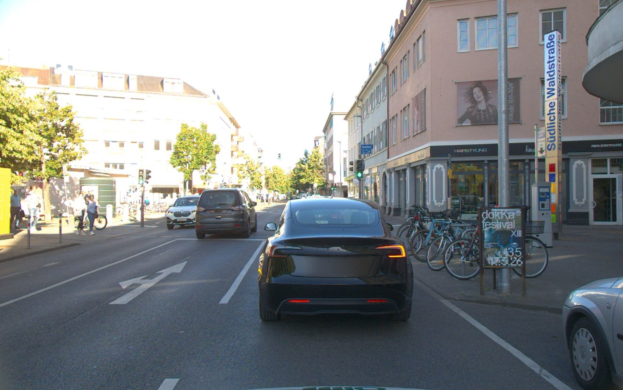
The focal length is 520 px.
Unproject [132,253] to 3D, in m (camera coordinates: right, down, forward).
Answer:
(-5.12, 1.62, 14.56)

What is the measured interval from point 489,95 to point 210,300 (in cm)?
2176

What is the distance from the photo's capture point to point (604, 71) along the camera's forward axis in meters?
10.2

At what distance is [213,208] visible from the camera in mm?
17532

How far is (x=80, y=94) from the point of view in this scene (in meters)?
76.0

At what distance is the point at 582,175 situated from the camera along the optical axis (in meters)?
24.5

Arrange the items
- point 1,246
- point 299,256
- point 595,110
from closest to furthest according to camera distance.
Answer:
point 299,256 → point 1,246 → point 595,110

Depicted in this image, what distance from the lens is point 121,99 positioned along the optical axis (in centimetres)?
7887

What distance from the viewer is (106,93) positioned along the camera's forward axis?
77.6 metres

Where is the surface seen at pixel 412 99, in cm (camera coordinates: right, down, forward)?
(568, -518, 3088)

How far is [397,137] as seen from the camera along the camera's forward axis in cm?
3611

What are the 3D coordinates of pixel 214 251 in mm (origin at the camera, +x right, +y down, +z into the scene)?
(-2787, 1553, 14317)

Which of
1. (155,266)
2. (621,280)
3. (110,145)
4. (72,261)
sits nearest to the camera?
(621,280)

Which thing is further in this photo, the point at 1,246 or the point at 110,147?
the point at 110,147

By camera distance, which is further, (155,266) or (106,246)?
(106,246)

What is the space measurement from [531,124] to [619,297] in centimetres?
2325

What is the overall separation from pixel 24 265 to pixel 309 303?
409 inches

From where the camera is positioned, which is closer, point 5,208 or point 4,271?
point 4,271

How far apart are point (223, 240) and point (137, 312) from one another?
10943 mm

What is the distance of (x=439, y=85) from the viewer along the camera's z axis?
26.7 metres

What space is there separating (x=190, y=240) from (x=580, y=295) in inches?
590

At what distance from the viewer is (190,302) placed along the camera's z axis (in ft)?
24.4

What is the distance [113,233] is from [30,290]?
1474 cm
